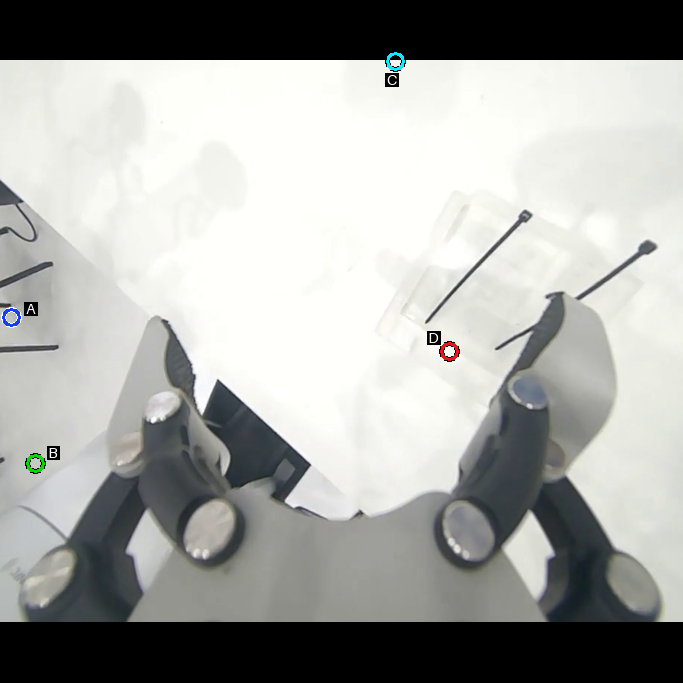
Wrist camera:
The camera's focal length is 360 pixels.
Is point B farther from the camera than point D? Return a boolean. true
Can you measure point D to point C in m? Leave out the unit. 0.184
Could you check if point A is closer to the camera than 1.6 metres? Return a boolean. false
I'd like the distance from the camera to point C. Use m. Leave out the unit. 0.180
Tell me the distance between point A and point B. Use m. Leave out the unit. 1.376
